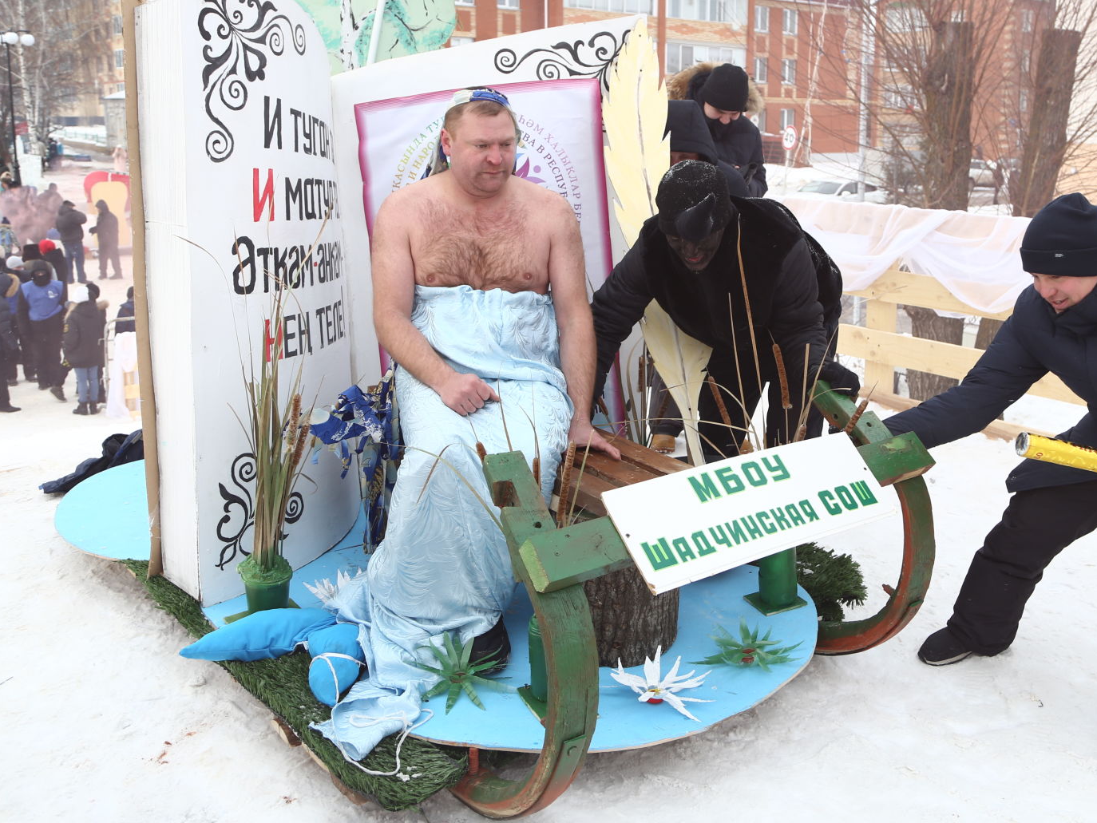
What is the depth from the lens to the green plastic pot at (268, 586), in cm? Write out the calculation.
Opposite edges: (271, 552), (271, 609)
Actual span across the view ≈ 17.7 cm
Span in the image = 609 - 552 = 57 px
Focal length ≈ 1010 px
Depth = focal length * actual span / span in the image = 1010 * 17.7 / 57 = 313.6 cm
